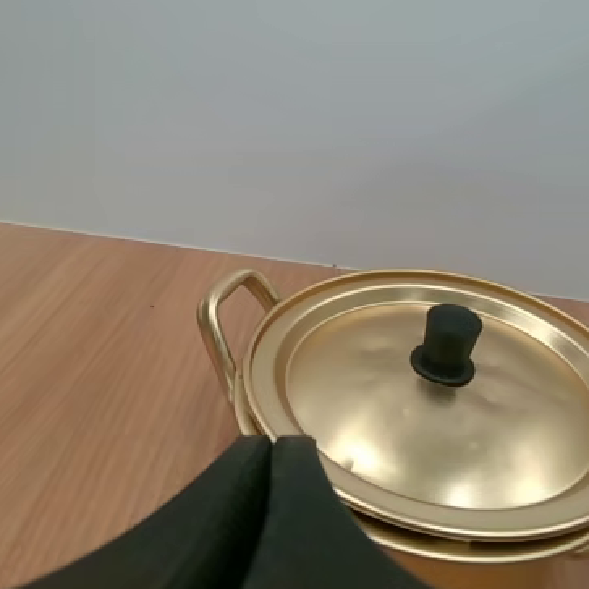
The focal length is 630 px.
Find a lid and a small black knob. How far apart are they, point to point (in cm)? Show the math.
Lid: at (473, 419), depth ≈ 23.7 cm
Small black knob: at (440, 361), depth ≈ 24.5 cm
Difference across the image ≈ 2.4 cm
Depth difference = 24.5 - 23.7 = 0.8 cm
Straight-line distance = √(difference across the image² + depth difference²) = √(2.4² + 0.8²) = 2.5 cm
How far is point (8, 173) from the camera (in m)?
0.478
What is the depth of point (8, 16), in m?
0.419
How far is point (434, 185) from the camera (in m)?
0.462
